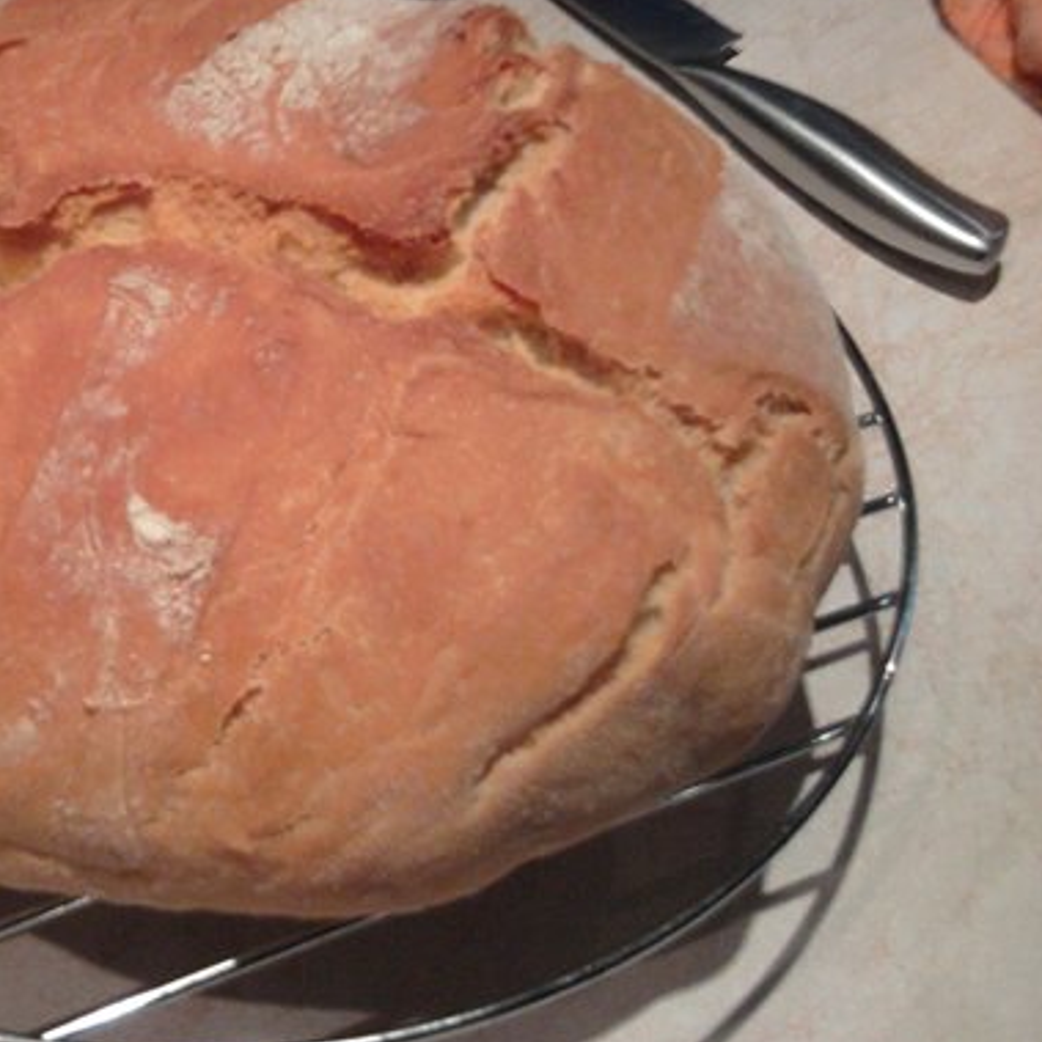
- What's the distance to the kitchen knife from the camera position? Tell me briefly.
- Close to 72.5 centimetres.
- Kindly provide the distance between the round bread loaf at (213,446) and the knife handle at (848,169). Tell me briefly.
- 25.6 centimetres
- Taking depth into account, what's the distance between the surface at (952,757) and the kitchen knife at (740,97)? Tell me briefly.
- Roughly 21.0 centimetres in a straight line.
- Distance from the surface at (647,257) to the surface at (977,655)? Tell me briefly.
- 14.7 centimetres or so.
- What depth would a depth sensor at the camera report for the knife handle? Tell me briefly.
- I'd estimate 70.2 centimetres.
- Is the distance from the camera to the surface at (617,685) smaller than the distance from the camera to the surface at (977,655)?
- yes
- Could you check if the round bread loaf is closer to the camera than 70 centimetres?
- yes
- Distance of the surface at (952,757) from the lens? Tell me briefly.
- I'd say 60.5 centimetres.
